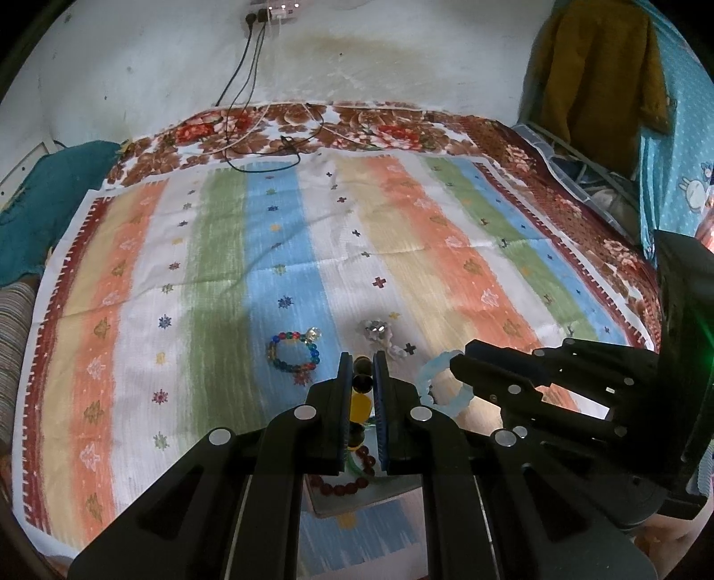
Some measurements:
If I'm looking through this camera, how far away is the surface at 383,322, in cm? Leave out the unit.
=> 37.1
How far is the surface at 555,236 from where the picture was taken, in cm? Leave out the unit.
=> 62.3
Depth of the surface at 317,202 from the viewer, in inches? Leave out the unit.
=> 20.8
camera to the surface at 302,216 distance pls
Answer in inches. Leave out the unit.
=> 19.5
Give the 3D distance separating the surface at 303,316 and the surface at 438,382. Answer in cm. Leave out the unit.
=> 19.8
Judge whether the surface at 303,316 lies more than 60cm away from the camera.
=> No.
